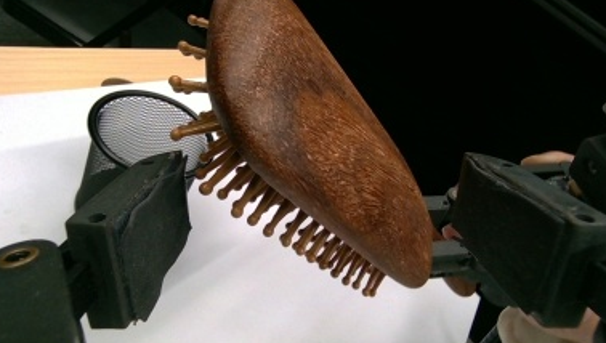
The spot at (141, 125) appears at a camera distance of 28.5 centimetres.
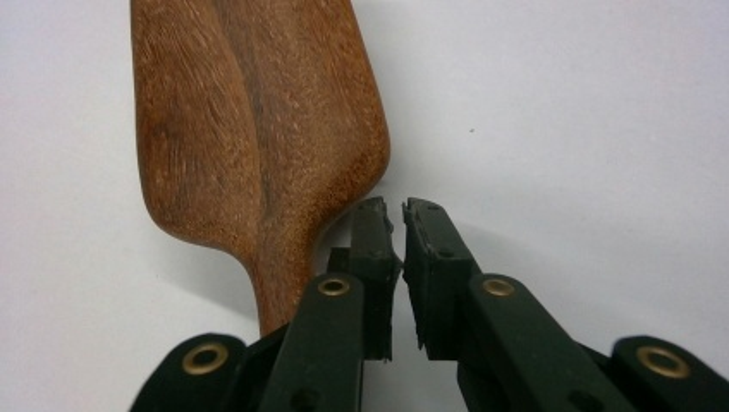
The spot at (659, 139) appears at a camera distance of 13.8 centimetres.
